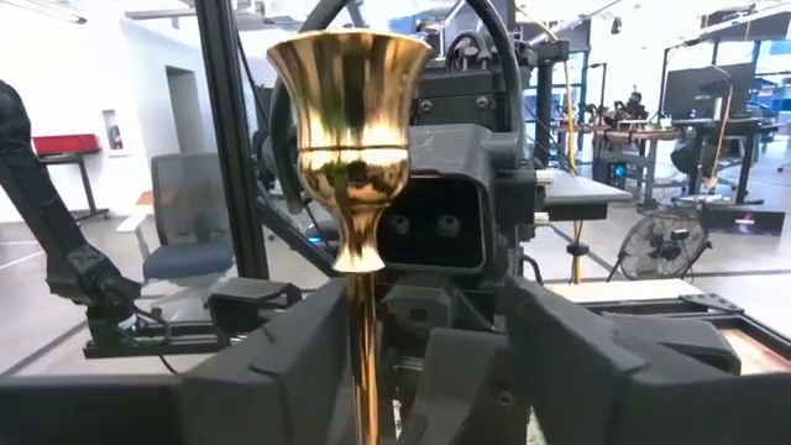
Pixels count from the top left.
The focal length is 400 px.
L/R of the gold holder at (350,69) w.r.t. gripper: left
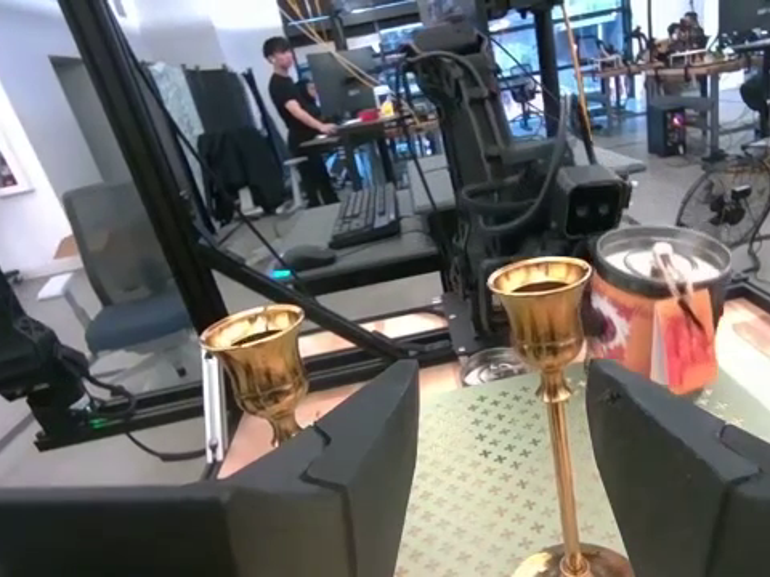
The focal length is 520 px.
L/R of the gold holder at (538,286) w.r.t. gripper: right
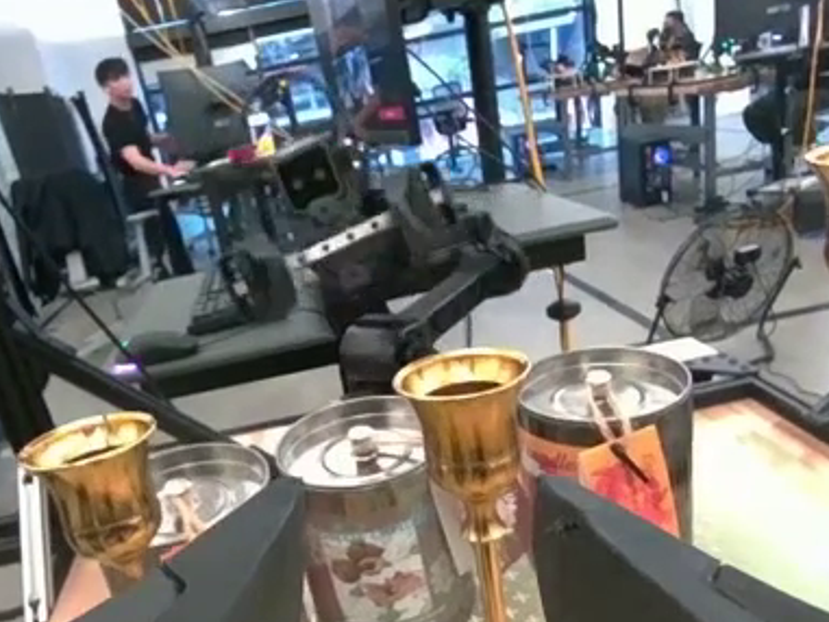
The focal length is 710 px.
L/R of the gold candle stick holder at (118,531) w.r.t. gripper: left
